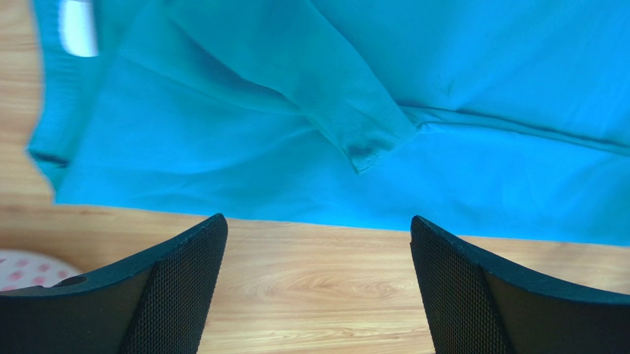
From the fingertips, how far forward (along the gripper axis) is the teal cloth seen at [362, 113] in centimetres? 7.4
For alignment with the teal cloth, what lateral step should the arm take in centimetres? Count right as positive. 2.6
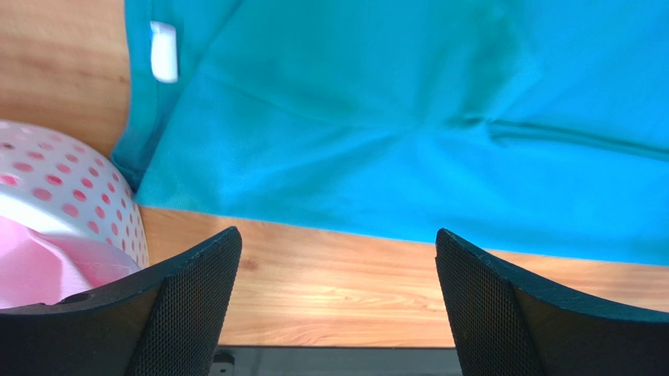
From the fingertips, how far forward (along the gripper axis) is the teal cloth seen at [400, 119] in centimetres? 9.7
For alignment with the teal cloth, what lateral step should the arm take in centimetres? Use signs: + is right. 4.0
